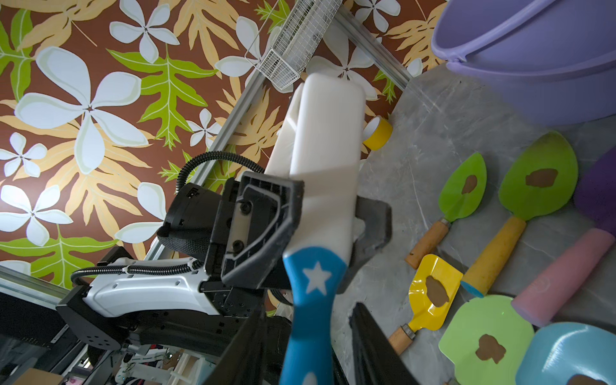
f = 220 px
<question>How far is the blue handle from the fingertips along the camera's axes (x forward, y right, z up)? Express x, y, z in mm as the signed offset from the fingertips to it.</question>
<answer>[1, 3, 19]</answer>
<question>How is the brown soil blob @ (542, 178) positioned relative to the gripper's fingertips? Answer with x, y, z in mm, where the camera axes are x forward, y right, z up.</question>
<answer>[171, 291, 66]</answer>
